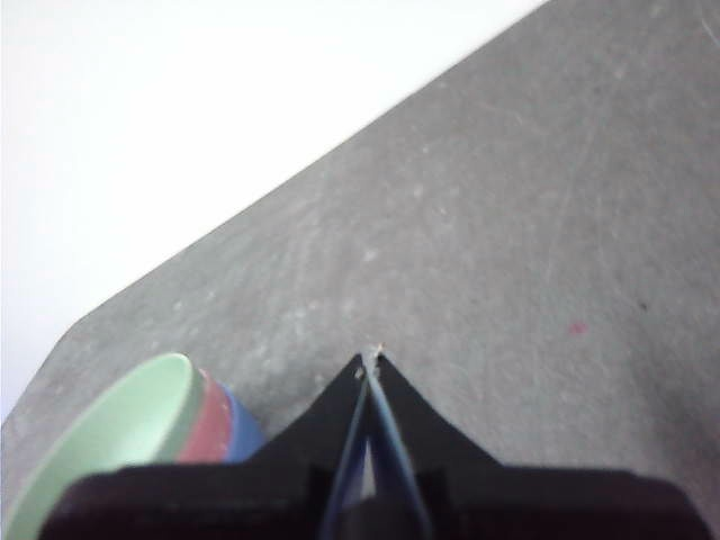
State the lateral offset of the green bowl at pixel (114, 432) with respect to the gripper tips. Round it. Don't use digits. left: nineteen centimetres
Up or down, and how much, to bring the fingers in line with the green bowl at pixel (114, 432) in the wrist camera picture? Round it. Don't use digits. down: eighteen centimetres
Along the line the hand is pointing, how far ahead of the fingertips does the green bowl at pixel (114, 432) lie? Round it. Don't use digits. twenty-one centimetres
